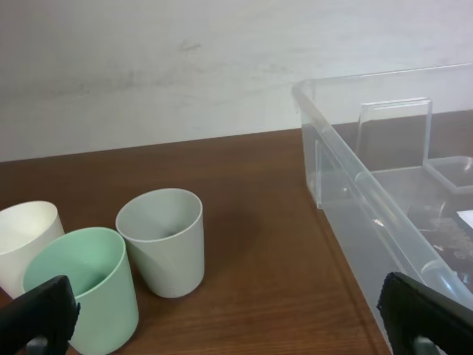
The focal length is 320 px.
How far forward of the tool tip is the pale green cup located at 85,255, along the tool axis, in centimeters?
=> 15 cm
How big is the gap between the gripper tips and the container located at 424,141, in centimeters?
=> 44 cm
Should the end effector go left or right so it's aligned with the pale green cup located at 85,255?
=> Left
